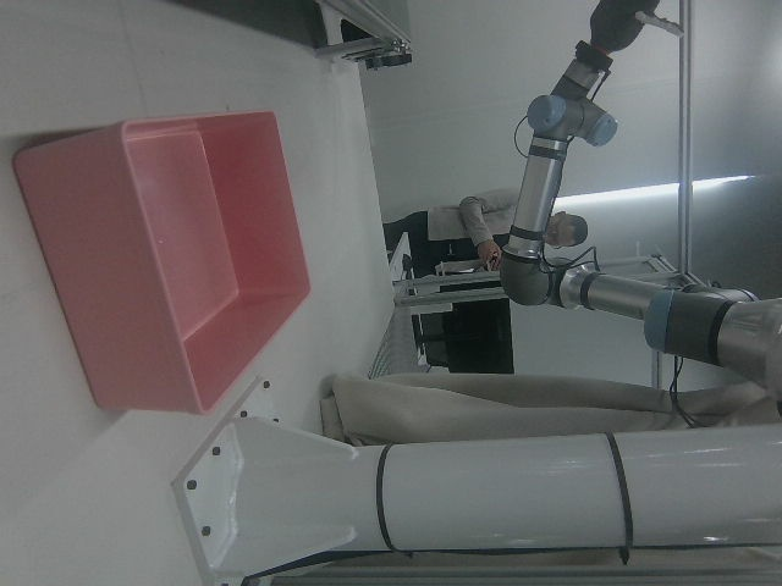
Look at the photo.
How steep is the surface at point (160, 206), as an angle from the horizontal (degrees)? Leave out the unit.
1
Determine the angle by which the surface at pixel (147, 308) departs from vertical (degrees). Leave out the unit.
4
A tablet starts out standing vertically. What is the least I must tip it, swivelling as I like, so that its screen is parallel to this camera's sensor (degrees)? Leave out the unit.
11
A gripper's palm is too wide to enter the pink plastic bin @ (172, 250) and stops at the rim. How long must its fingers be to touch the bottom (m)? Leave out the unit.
0.099
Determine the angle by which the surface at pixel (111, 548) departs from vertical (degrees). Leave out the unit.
90
